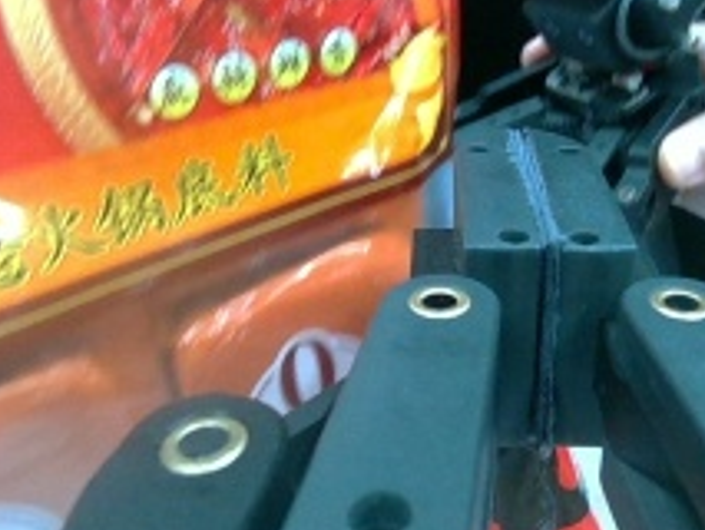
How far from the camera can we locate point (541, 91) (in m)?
0.292

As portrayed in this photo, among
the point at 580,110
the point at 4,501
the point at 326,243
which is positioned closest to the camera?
the point at 4,501

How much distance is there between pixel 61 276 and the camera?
0.128 metres

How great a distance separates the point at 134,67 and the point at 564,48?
0.200 meters

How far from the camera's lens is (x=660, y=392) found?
0.219 feet

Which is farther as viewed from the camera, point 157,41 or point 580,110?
point 580,110

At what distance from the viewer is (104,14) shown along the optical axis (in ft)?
0.396

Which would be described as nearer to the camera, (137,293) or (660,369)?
(660,369)

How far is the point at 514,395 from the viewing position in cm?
9.5

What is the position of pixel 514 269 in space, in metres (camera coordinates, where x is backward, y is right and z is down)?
(-0.089, 0.020, 0.001)

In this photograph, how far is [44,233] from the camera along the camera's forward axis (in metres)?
0.126

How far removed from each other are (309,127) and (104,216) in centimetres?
4.1

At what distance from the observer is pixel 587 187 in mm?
104

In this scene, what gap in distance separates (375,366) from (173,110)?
7.8 cm

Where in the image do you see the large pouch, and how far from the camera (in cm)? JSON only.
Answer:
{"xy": [84, 77], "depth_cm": 12.3}

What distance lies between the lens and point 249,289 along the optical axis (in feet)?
0.484

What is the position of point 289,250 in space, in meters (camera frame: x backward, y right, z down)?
(-0.150, -0.012, -0.003)

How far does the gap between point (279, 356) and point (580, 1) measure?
0.593 ft
